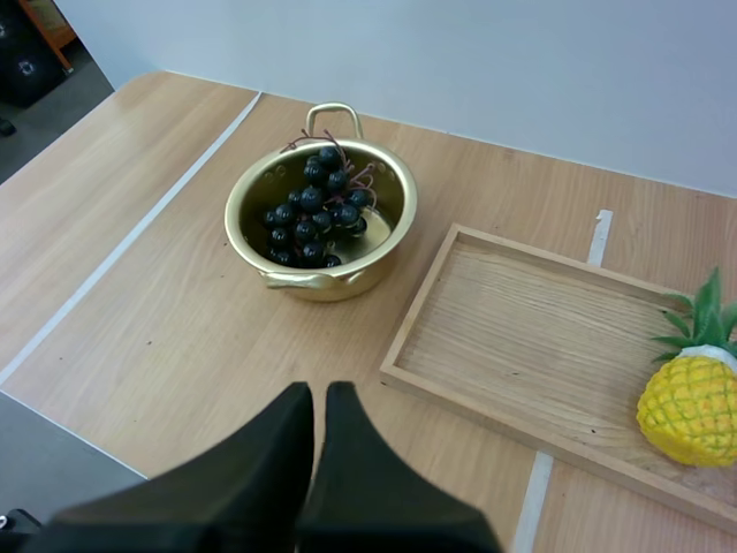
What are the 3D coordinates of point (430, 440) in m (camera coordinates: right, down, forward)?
(0.042, 0.119, 0.331)

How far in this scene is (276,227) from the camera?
0.394 m

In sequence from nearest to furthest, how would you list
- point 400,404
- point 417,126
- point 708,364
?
point 708,364, point 400,404, point 417,126

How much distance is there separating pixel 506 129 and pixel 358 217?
208mm

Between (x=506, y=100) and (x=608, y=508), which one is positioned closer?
(x=608, y=508)

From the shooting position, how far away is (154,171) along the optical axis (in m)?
0.534

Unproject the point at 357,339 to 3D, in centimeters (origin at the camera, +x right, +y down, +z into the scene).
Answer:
(-1.4, 5.0, 38.4)

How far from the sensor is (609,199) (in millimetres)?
443

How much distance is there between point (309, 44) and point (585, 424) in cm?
47.8

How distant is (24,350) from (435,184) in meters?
0.430

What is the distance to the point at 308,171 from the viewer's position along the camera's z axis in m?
0.399

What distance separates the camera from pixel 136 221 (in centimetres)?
49.0

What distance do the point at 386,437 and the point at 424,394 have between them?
0.043m

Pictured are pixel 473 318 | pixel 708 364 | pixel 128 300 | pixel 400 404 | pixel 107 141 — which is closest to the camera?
pixel 708 364

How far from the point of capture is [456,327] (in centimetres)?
37.2

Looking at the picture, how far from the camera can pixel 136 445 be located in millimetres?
351

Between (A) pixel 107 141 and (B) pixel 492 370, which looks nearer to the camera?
(B) pixel 492 370

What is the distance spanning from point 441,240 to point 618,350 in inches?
7.11

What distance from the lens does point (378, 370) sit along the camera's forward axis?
367mm

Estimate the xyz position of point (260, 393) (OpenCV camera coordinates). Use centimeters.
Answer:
(-9.2, 9.2, 36.5)

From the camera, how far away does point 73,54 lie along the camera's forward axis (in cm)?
218.2

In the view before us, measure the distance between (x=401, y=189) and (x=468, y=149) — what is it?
16.0 centimetres

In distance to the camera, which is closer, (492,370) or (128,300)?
(492,370)
